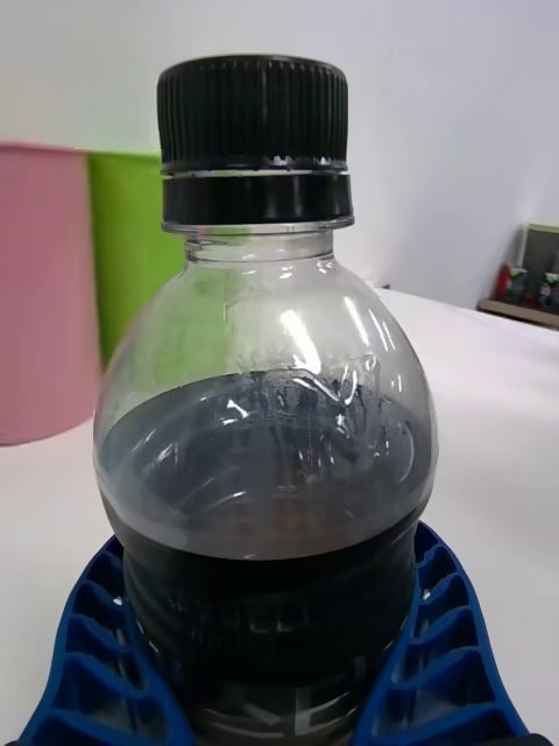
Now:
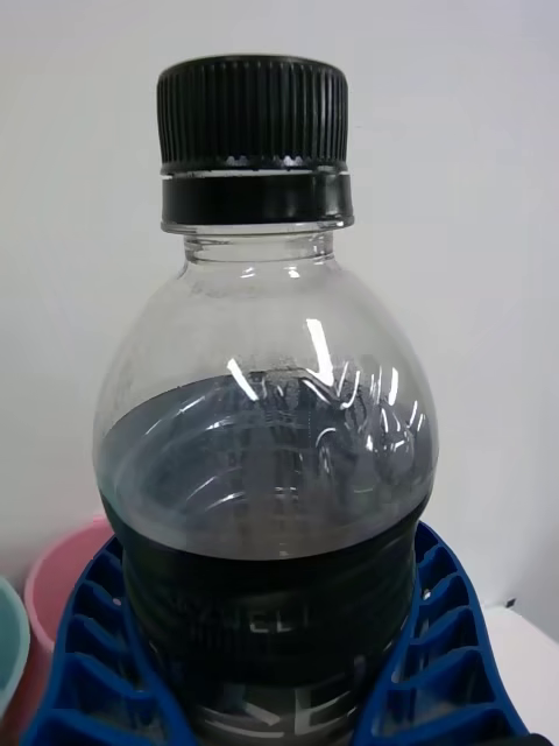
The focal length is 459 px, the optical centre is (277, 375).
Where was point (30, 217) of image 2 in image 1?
out of view
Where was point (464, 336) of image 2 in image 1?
out of view
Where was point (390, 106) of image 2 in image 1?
out of view
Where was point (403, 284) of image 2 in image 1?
out of view
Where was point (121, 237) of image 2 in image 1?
out of view
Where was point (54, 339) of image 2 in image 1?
out of view
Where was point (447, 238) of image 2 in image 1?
out of view
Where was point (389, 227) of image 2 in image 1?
out of view
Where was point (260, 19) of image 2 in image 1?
out of view
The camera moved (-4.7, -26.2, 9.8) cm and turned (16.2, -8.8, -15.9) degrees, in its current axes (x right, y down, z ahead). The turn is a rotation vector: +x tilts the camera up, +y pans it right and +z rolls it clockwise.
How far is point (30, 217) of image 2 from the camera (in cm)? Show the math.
Same point in image 1: out of view, so can't triangulate
Estimated depth: about 27.0 cm
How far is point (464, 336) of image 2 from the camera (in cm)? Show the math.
Same point in image 1: out of view, so can't triangulate
Estimated depth: about 50.6 cm
